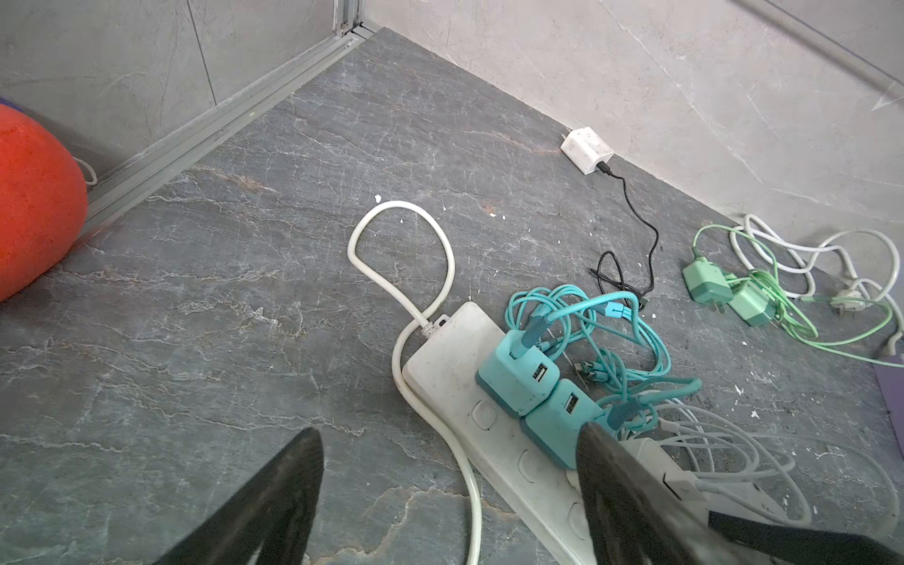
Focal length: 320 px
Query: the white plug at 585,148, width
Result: roughly 2.3 in
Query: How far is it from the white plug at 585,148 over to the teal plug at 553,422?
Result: Estimated: 15.2 in.
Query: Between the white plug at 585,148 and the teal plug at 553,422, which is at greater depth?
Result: It's the white plug.
